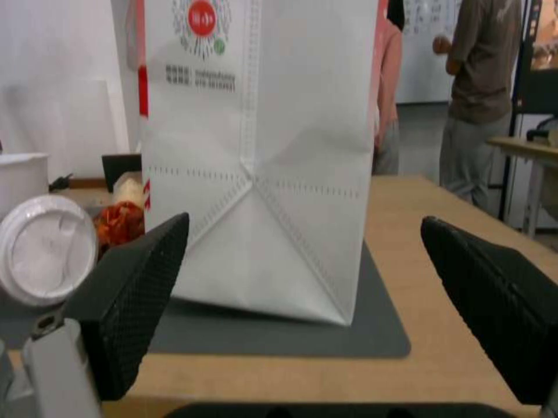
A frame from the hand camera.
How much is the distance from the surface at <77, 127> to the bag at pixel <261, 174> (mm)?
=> Estimated: 827 mm.
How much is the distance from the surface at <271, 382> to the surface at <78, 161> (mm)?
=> Estimated: 891 mm.
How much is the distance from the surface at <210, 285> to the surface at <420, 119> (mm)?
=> Estimated: 2945 mm.
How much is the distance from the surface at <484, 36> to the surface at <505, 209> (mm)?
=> Estimated: 1583 mm.
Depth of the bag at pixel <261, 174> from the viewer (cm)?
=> Looks like 22.9 cm.
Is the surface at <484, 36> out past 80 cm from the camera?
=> Yes
